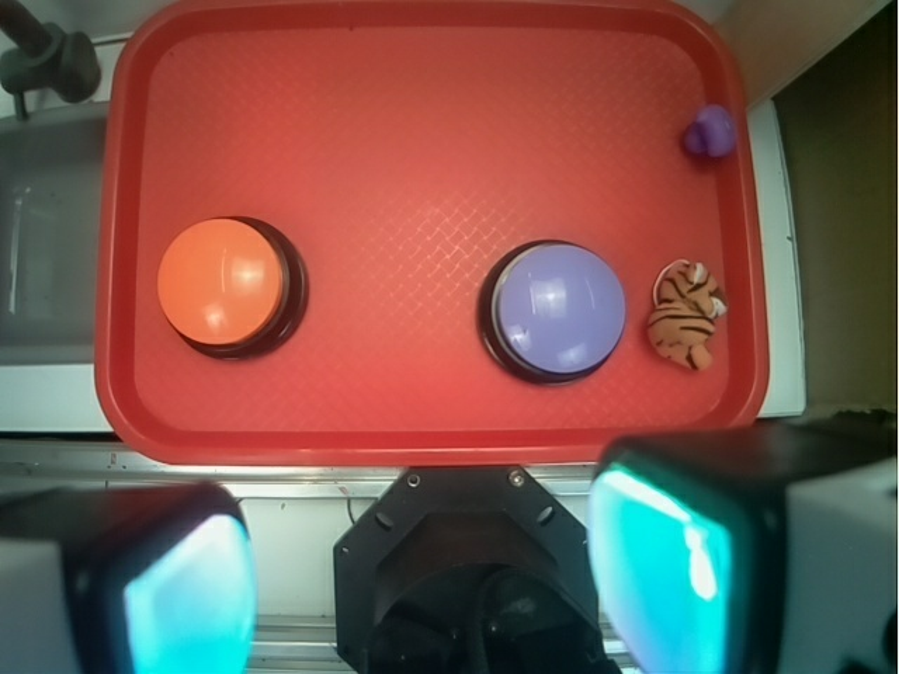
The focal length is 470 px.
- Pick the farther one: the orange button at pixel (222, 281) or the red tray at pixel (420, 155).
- The red tray
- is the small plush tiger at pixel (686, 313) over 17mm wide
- Yes
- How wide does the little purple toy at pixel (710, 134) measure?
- 30mm
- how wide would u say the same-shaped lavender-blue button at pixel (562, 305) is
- 80mm
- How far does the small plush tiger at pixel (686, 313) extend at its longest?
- 63mm
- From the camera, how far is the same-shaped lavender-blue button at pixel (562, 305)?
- 254mm
